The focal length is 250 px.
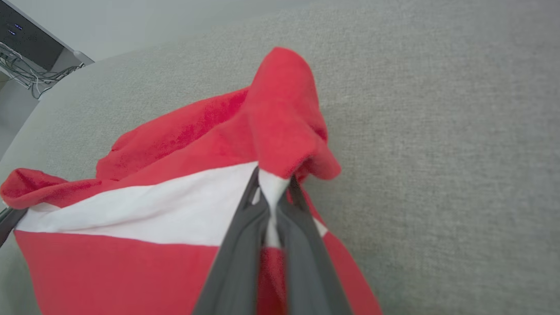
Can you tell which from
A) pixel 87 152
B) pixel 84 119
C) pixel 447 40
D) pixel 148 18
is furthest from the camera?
pixel 148 18

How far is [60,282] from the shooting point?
152mm

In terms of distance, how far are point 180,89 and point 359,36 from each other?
18.1cm

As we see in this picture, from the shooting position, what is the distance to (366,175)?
147 millimetres

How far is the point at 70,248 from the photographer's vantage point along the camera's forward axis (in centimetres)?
16.2

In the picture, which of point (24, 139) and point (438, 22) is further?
point (24, 139)

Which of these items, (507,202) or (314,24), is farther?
(314,24)

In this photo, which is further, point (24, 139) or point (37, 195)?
point (24, 139)

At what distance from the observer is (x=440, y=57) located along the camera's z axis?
0.167 meters

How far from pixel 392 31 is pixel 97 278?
26.5 centimetres

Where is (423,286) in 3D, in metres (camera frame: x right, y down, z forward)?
(0.065, 0.059, 0.114)

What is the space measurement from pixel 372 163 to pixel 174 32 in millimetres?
735

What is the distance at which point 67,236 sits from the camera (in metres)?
0.167

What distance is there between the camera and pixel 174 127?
183 millimetres

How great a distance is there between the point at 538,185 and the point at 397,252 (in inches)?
2.83

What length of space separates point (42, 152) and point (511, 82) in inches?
19.61

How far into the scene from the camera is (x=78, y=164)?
272 millimetres

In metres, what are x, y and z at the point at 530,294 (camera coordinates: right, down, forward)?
(0.103, 0.057, 0.100)

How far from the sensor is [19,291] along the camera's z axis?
8.84 inches

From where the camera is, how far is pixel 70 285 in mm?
149

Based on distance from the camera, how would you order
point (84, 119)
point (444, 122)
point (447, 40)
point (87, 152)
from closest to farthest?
1. point (444, 122)
2. point (447, 40)
3. point (87, 152)
4. point (84, 119)

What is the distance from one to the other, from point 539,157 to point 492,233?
46 mm

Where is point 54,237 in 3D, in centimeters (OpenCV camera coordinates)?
(-16.1, 5.7, 17.0)
